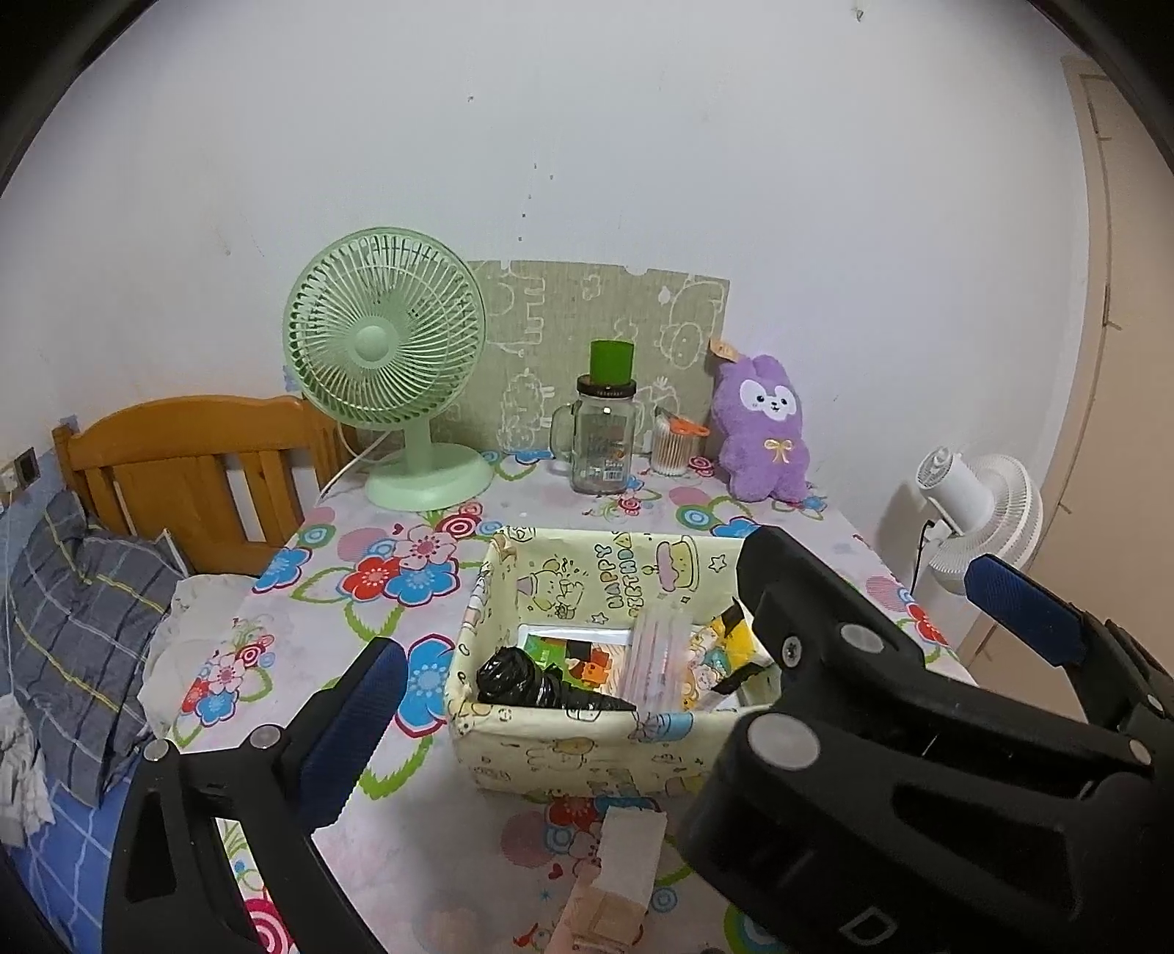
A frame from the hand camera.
Operator: In the camera image, the green desk fan is present on which side of the green lid: left or right?
Robot: left
Operator: If the green desk fan had been mistakenly moved to exactly where the purple plush bunny is, which way would it need to go back in the image, left or right?
Robot: left
